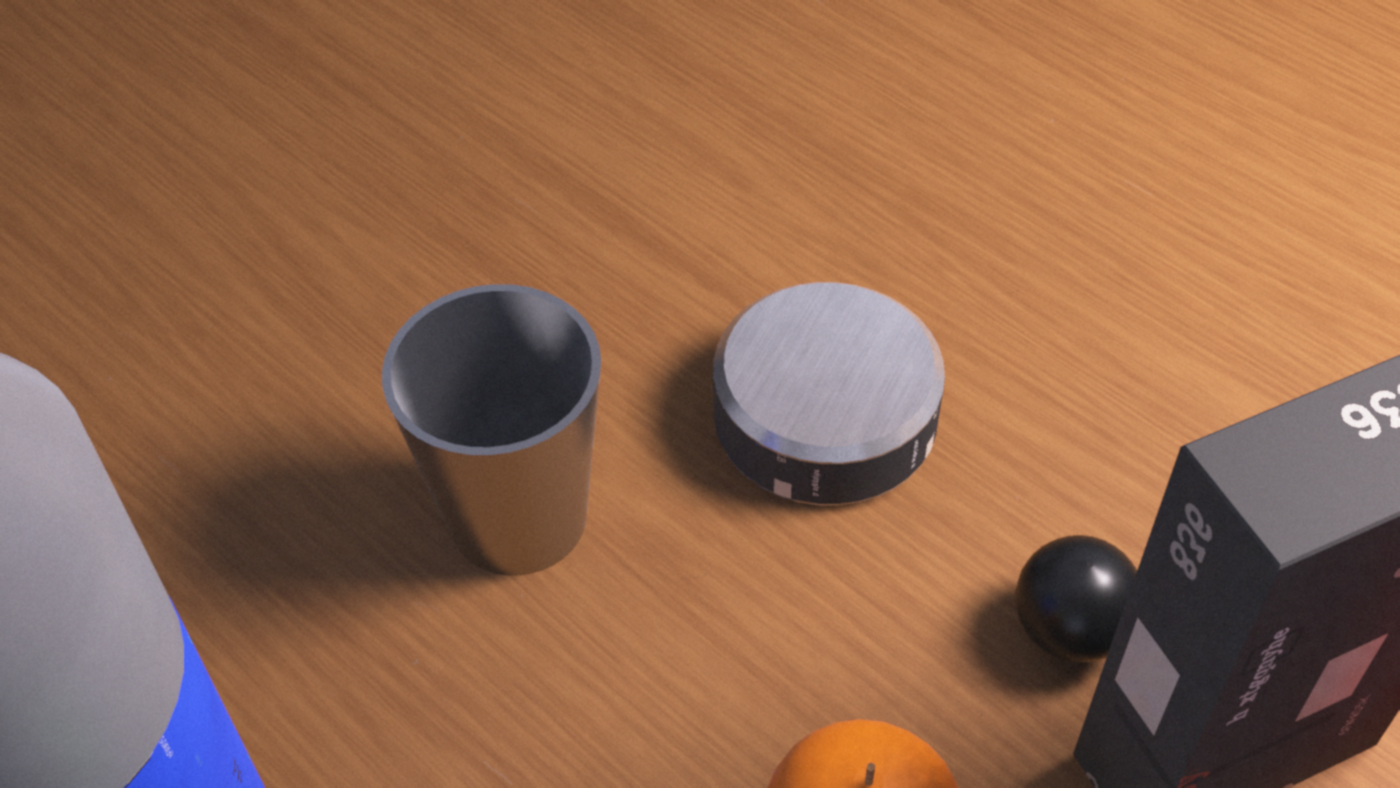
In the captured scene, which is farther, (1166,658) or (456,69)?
(456,69)

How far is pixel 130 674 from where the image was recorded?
1.257ft

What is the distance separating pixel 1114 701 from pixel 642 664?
0.16 metres

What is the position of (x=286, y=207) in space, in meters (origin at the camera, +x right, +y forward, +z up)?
(-0.176, 0.727, 0.079)

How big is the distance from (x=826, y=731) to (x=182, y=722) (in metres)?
0.20

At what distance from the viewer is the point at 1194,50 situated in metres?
0.78

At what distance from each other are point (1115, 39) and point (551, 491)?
14.84 inches

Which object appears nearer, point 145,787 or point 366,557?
point 145,787

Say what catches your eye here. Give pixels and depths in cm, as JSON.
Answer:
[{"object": "ball", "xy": [1074, 596], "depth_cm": 55.8}, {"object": "can", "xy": [827, 393], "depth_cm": 61.7}]

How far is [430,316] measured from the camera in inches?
22.61

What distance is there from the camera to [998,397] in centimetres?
65.9

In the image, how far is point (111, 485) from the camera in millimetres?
378

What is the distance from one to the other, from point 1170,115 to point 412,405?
37.3 cm

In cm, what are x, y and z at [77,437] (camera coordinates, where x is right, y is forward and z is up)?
(-13.1, 36.0, -0.9)

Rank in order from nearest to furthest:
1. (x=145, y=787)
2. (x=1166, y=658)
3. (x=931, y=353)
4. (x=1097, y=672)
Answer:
1. (x=145, y=787)
2. (x=1166, y=658)
3. (x=1097, y=672)
4. (x=931, y=353)

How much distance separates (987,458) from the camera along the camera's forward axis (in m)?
0.64

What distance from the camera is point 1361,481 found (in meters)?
0.42

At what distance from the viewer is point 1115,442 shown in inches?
25.39
